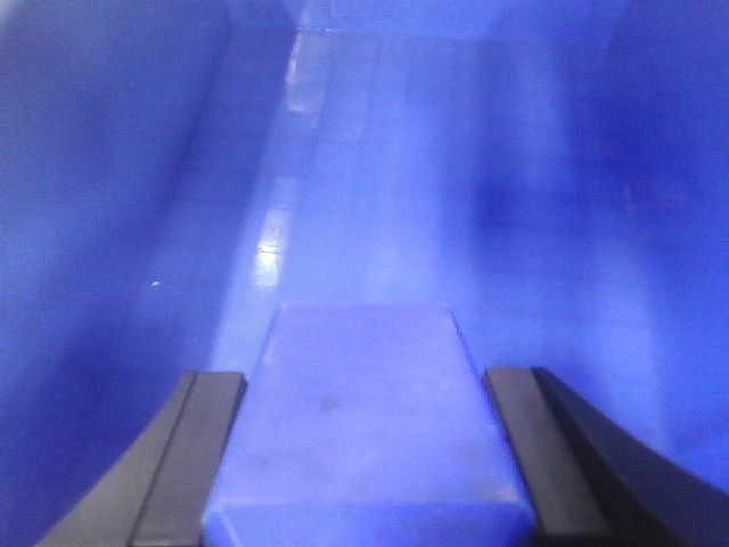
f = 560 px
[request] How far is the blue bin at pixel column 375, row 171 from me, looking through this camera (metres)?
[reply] 0.391 m
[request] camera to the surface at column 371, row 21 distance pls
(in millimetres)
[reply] 448 mm
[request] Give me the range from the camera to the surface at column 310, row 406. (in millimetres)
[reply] 89 mm
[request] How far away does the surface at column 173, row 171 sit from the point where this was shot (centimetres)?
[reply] 37.7 cm
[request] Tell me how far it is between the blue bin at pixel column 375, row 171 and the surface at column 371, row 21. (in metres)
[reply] 0.139 m
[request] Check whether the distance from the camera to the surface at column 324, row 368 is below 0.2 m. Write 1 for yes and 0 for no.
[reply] 1
